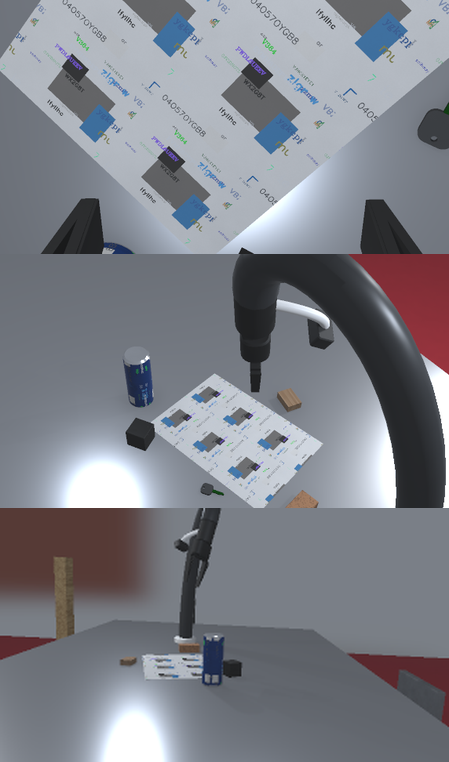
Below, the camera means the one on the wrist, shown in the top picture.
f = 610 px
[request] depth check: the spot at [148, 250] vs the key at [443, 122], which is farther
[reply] spot at [148, 250]
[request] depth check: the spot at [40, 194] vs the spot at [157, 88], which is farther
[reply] spot at [40, 194]
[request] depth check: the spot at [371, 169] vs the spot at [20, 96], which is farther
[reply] spot at [20, 96]
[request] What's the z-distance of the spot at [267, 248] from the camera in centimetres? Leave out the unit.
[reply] 43.5
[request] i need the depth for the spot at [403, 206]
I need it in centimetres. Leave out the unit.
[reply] 39.3
